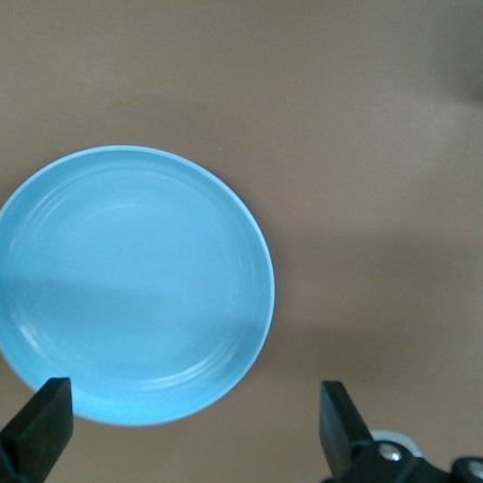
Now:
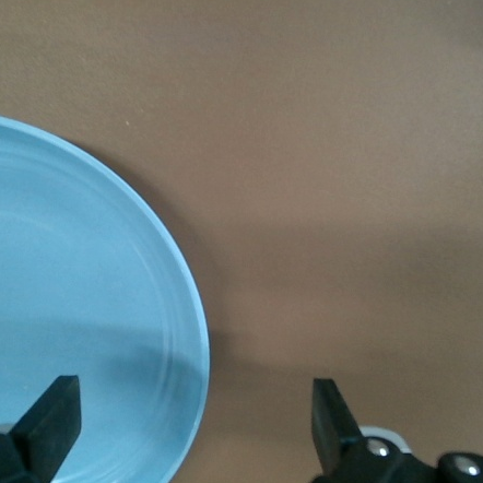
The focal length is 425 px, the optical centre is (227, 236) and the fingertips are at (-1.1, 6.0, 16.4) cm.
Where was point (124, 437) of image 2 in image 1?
[204, 359]
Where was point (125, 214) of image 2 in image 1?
[220, 205]
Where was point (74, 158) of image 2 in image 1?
[190, 170]
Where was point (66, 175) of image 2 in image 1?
[184, 181]
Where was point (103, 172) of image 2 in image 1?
[210, 178]
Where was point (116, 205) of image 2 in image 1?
[215, 200]
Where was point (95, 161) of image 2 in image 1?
[205, 171]
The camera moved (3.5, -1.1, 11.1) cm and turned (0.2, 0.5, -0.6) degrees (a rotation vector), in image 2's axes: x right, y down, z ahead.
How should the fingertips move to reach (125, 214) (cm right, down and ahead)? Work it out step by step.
In image 1: (220, 205)
Lens distortion: small
Corrected for the turn = (220, 205) rotated by (-0.2, -0.5, 0.6) degrees = (217, 206)
Disparity in x = 217 - 125 = 92 px
Pixels from centre = 217 - 227 = -10 px
Depth = (focal length · move right - pixels from centre · move ahead) / disparity = (425 · 3.5 - (-10) · 11.1) / 92 = (1487.5 - (-111)) / 92 = 1598.5 / 92 = 17.4 cm
Right of the camera = (x - centre x) · depth / focal length = (125 - 227) · 17.4 / 425 = -4.2 cm
Down from the camera = (y - centre y) · depth / focal length = (214 - 236) · 17.4 / 425 = -0.9 cm
From the fingertips = (right, down, depth) - fingertips = (-4.2, -0.9, 17.4) - (-1.1, 6.0, 16.4) = (-3.1, -6.9, 1.0) cm
Is that point where the fingertips would close? no
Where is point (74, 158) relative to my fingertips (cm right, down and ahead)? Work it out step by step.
In image 1: (190, 170)
Lens distortion: small
Corrected for the turn = (190, 170) rotated by (-0.2, -0.5, 0.6) degrees = (187, 171)
Disparity in x = 187 - 74 = 113 px
Pixels from centre = 187 - 227 = -40 px
Depth = (focal length · move right - pixels from centre · move ahead) / disparity = (425 · 3.5 - (-40) · 11.1) / 113 = (1487.5 - (-444)) / 113 = 1931.5 / 113 = 17.1 cm
Right of the camera = (x - centre x) · depth / focal length = (74 - 227) · 17.1 / 425 = -6.2 cm
Down from the camera = (y - centre y) · depth / focal length = (158 - 236) · 17.1 / 425 = -3.1 cm
From the fingertips = (right, down, depth) - fingertips = (-6.2, -3.1, 17.1) - (-1.1, 6.0, 16.4) = (-5.1, -9.1, 0.7) cm
Is that point where the fingertips would close? no
